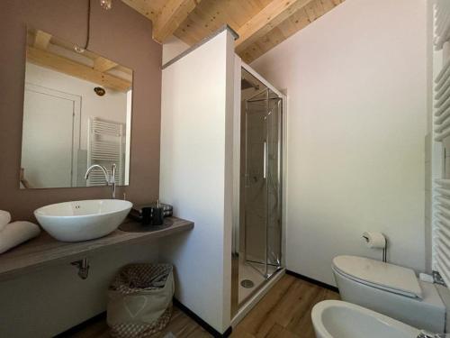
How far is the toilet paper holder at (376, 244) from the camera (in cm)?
147.1
